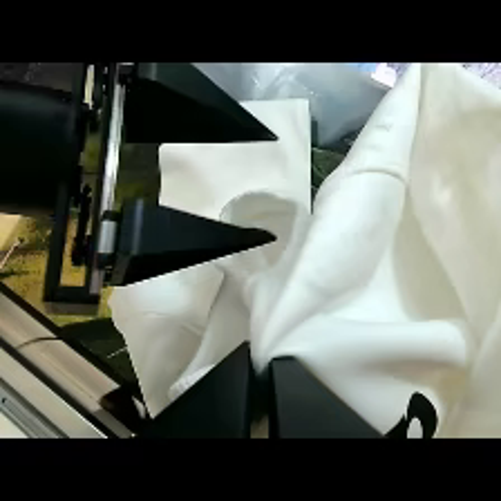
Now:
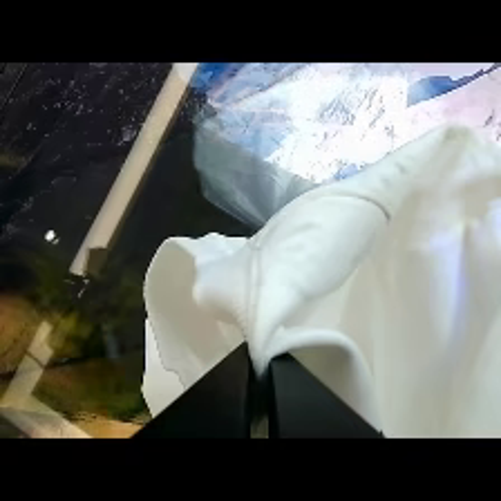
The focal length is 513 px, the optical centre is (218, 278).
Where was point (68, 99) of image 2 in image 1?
out of view
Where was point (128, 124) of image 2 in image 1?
out of view
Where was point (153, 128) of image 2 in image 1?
out of view
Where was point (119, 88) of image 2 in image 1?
out of view
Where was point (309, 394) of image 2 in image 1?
on the gripper
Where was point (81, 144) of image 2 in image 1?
out of view
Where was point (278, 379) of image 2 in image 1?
on the gripper
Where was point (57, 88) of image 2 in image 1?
out of view
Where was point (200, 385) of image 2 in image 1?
on the gripper
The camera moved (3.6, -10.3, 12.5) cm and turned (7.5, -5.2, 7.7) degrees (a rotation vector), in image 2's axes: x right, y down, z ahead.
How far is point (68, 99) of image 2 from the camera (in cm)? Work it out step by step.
Match in image 1: out of view, so can't triangulate
Estimated depth ≈ 66.5 cm
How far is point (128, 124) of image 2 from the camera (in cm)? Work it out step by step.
Match in image 1: out of view, so can't triangulate
Estimated depth ≈ 60.8 cm
